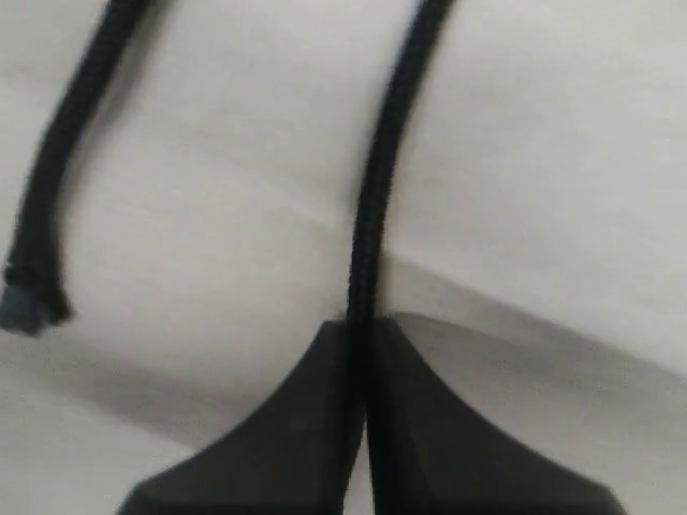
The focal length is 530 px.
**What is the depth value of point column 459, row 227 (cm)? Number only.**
12.4

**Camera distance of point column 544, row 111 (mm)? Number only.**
114

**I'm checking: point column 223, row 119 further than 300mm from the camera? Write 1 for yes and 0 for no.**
0

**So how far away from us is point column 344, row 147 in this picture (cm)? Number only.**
12.4

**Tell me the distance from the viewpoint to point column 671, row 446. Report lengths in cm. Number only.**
12.9

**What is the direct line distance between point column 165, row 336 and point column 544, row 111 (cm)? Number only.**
11.1

